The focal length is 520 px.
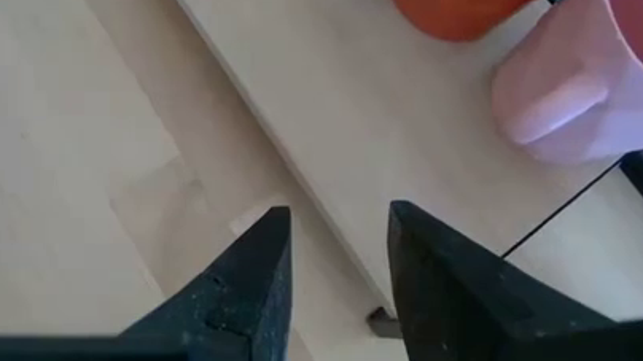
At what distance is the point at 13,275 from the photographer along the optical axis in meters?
0.25

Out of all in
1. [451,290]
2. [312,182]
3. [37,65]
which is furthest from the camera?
[37,65]

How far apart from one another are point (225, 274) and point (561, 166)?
0.26 m

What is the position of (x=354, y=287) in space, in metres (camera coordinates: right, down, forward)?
(0.018, 0.059, 0.293)

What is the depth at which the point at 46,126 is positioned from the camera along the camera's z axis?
10.74 inches

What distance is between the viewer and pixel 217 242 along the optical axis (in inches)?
11.05

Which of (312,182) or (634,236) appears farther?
(634,236)

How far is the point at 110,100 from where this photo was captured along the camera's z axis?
0.935 ft

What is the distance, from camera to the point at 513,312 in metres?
0.07

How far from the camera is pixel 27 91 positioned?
0.28 metres

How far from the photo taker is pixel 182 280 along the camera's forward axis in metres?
0.27

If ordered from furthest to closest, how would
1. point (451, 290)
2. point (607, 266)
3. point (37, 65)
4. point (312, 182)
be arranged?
point (607, 266)
point (37, 65)
point (312, 182)
point (451, 290)

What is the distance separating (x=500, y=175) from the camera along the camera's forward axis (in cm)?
28.3

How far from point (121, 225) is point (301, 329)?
0.11 meters

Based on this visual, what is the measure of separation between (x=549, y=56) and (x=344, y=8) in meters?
0.11

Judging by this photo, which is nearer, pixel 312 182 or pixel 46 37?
pixel 312 182

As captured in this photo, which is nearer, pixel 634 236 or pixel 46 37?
pixel 46 37

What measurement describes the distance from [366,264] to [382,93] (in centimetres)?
9.2

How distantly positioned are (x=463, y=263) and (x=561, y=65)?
177 mm

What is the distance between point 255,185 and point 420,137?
9.6cm

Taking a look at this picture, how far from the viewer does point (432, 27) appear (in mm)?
288

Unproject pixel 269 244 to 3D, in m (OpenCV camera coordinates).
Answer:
(-0.009, 0.010, 0.085)

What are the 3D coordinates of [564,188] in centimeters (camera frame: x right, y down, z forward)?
(13.2, 0.4, 29.0)
